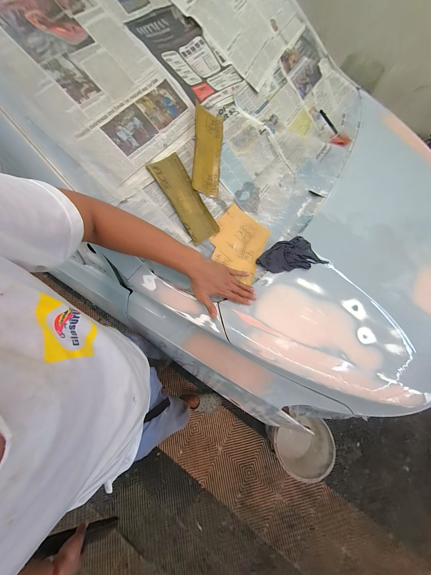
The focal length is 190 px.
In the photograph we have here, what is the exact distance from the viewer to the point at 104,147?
44.8 cm

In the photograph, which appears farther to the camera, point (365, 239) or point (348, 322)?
point (365, 239)

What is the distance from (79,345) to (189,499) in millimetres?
1417

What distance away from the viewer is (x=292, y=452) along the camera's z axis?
108.1 centimetres

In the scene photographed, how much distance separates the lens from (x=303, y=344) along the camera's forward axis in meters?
0.55

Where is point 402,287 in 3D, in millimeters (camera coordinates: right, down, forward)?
(597, -1, 615)

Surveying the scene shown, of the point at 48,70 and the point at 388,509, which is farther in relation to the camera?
the point at 388,509

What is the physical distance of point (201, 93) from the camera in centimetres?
51.9

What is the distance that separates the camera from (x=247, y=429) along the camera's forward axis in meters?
1.25

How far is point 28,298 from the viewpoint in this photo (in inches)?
8.66

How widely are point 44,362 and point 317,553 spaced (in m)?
1.75

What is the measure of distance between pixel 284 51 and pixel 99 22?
0.59 metres

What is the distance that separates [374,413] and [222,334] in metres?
0.53

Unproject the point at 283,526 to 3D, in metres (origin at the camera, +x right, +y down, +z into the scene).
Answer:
(0.385, 1.356, 1.093)

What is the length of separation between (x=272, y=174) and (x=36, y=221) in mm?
650

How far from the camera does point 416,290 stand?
62.5 cm

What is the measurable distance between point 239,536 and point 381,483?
92.3 cm

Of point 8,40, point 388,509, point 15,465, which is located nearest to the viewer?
point 15,465

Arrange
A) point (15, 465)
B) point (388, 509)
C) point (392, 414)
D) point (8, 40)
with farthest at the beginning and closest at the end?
point (388, 509)
point (392, 414)
point (8, 40)
point (15, 465)

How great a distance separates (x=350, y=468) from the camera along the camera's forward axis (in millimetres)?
1183

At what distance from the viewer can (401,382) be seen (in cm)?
59.0

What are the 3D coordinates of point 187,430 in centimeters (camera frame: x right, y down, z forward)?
(-18.0, 92.0, 124.0)
